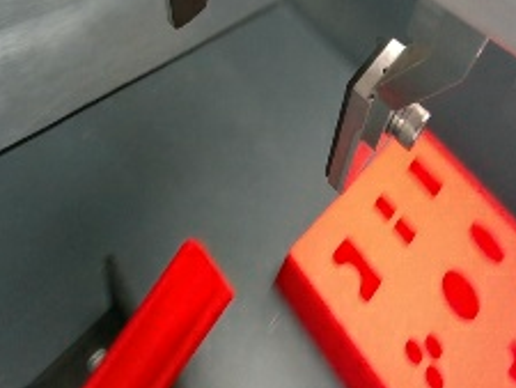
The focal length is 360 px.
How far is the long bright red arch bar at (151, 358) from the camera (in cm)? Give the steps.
Physical size ≈ 4.1 cm
Opposite edges: (120, 337), (175, 375)
Size in pixels = √((175 − 120)² + (375 − 337)²) = 67 px
Distance = focal length × physical size ÷ size in pixels = 360 × 4.1 ÷ 67 = 22.0 cm
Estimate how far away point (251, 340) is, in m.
0.319
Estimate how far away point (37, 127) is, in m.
0.370
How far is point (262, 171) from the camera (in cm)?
41.5
